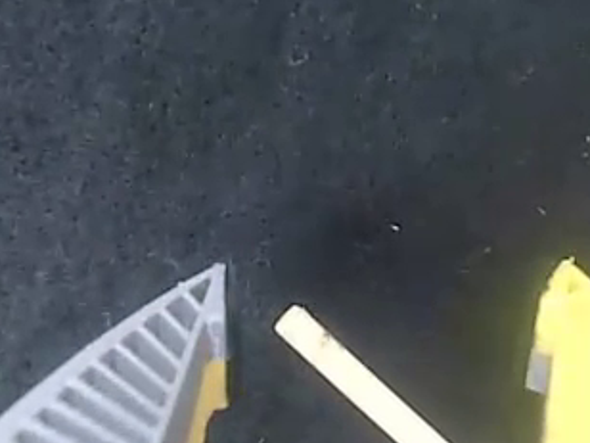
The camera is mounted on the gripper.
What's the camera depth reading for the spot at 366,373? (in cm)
About 14.8 centimetres.
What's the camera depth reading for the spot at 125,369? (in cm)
About 10.9 centimetres.
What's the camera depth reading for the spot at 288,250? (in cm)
About 14.5 centimetres.
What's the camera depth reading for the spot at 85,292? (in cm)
About 14.5 centimetres.
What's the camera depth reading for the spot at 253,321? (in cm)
About 14.6 centimetres.
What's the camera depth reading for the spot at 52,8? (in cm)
About 13.9 centimetres.
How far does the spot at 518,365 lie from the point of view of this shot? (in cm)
About 14.8 centimetres.
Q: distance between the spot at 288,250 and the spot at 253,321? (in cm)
About 1.3 centimetres.
